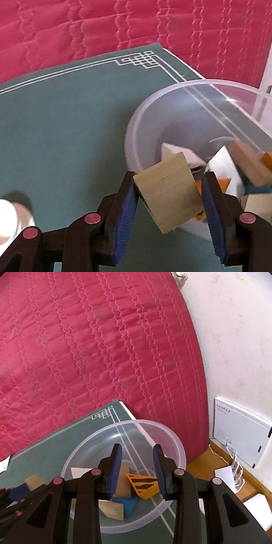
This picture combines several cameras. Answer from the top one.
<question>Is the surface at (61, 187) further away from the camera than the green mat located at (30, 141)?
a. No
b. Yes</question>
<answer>a.</answer>
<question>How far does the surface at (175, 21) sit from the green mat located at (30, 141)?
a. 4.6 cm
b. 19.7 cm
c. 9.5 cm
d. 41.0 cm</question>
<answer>d.</answer>
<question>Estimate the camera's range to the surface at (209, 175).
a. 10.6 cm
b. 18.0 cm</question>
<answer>a.</answer>
